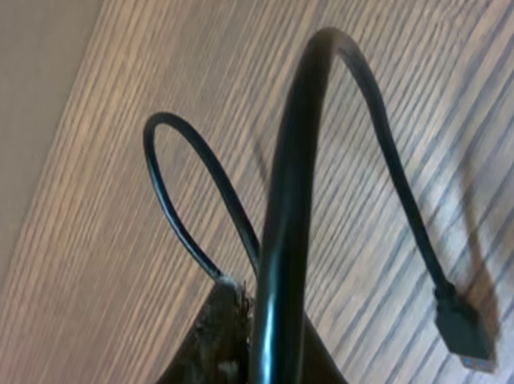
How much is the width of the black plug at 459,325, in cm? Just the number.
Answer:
1.8
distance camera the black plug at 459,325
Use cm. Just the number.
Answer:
19.8
